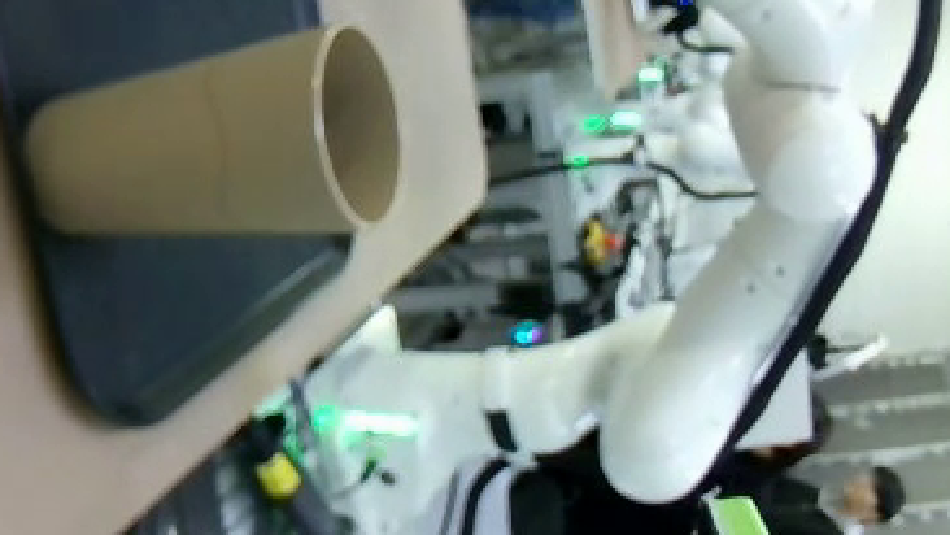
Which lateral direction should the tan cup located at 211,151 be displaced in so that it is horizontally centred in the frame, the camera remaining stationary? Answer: right
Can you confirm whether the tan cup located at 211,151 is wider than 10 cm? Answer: no
